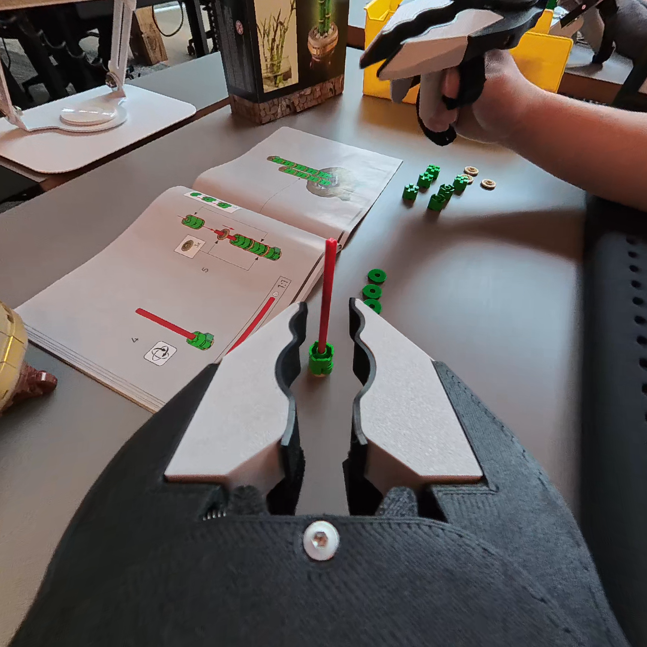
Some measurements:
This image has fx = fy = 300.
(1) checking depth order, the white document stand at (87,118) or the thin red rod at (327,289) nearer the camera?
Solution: the thin red rod
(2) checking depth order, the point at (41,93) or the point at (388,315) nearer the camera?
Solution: the point at (388,315)
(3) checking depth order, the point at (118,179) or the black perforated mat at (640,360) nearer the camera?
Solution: the black perforated mat at (640,360)
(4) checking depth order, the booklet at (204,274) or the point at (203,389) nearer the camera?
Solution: the point at (203,389)
